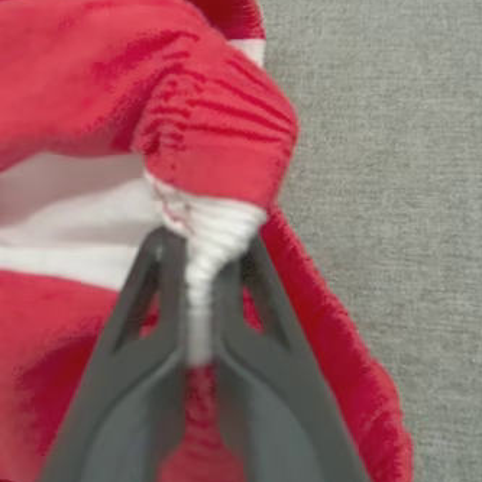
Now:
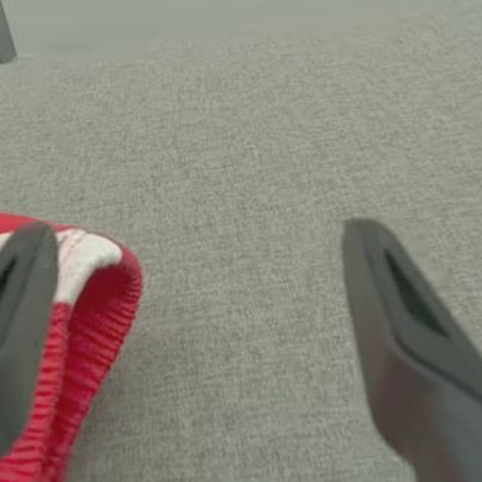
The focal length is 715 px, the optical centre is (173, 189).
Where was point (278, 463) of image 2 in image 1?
out of view
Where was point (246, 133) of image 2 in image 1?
out of view
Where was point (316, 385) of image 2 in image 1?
out of view
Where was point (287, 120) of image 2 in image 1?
out of view
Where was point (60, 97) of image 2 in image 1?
out of view
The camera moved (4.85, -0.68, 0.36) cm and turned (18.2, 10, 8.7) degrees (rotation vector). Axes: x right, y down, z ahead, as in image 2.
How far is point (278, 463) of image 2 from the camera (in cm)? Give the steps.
Same point in image 1: out of view, so can't triangulate
Estimated depth ~ 17.9 cm
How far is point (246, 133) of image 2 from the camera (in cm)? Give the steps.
Same point in image 1: out of view, so can't triangulate
Estimated depth ~ 30.0 cm
